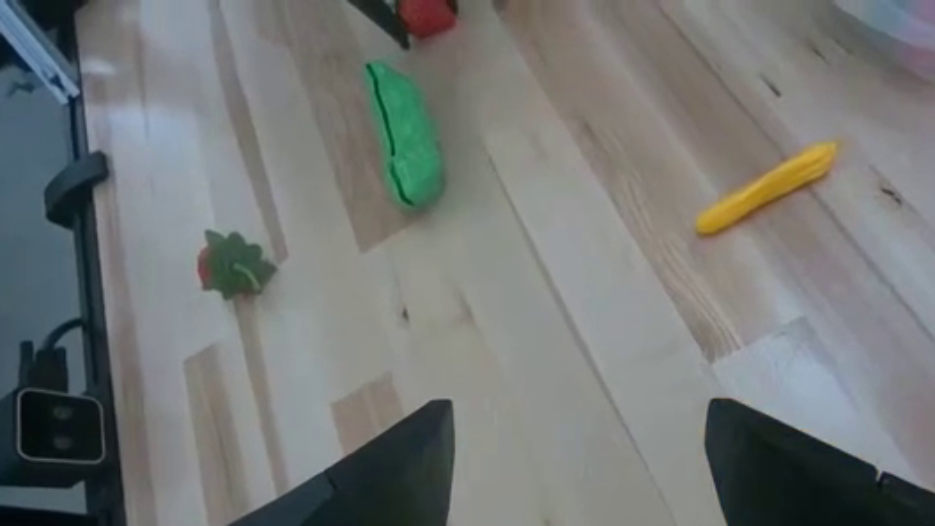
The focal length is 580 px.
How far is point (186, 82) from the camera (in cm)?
43.0
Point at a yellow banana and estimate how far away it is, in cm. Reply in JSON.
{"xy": [803, 169], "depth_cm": 25.1}
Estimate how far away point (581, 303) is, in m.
0.275
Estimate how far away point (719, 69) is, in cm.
29.0
